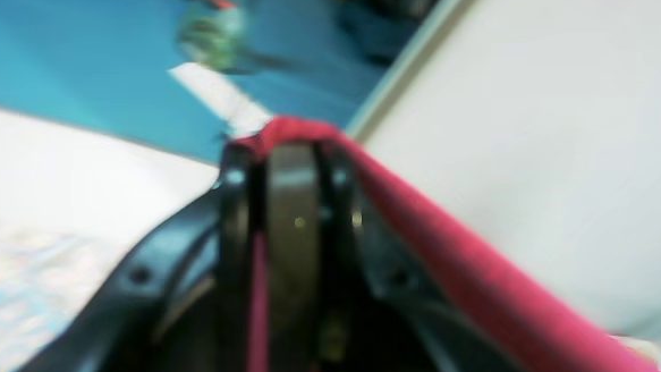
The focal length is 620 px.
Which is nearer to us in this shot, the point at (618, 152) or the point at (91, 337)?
the point at (91, 337)

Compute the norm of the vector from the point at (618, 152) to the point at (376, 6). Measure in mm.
around 872 mm

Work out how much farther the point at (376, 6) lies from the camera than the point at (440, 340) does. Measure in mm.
around 1353 mm

